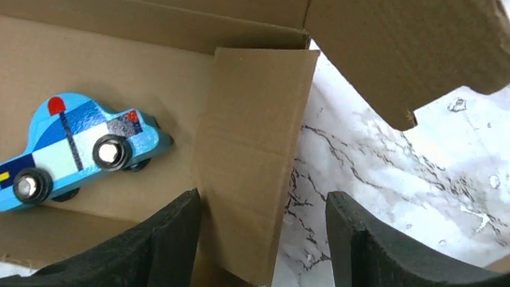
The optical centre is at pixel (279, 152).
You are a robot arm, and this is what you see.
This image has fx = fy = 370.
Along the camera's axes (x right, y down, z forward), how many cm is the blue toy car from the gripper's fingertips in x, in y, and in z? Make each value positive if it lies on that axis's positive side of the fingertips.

(-8.0, -2.3, 1.2)

